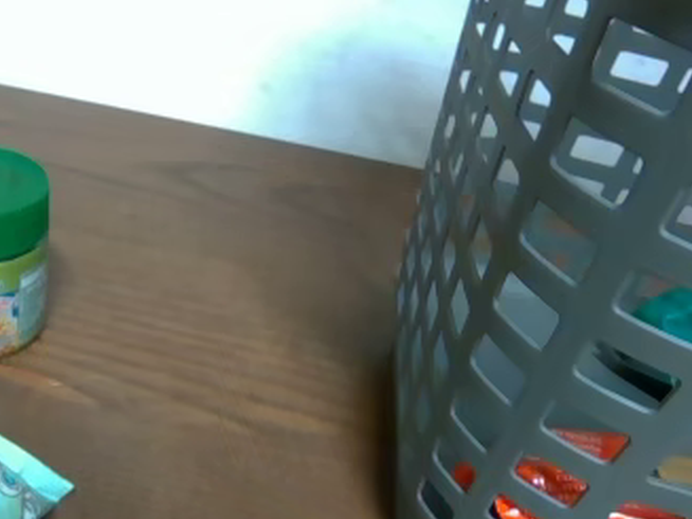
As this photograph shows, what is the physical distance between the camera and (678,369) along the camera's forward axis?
194 millimetres

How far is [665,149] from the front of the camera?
0.557 ft

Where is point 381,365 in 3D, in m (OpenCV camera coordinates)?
(0.019, 0.060, 0.398)

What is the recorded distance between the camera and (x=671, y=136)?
168 mm

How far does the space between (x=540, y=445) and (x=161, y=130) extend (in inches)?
17.55

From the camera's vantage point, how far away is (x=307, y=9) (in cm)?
56.4

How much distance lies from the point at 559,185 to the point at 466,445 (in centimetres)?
9.8

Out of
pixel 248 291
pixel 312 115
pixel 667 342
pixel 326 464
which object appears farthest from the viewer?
pixel 312 115

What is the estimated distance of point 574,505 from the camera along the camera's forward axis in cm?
22.8

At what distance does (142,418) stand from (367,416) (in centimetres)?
11.7

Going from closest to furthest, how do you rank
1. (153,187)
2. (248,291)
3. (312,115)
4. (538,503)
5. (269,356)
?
(538,503), (269,356), (248,291), (153,187), (312,115)

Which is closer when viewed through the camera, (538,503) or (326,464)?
(538,503)

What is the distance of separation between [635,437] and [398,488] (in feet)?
0.390

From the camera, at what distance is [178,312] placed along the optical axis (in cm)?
38.2

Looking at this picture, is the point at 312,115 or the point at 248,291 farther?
the point at 312,115

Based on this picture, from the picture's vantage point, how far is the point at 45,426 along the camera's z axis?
0.938ft

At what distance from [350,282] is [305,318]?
59mm

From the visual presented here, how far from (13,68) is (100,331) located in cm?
32.9

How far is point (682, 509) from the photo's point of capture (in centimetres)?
22.0

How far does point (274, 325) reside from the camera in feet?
1.311

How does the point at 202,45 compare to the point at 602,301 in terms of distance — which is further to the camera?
the point at 202,45

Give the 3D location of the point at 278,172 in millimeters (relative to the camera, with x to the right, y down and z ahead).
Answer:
(-57, -71, 568)

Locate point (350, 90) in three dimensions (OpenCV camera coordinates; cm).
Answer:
(0.0, -14.3, 60.5)
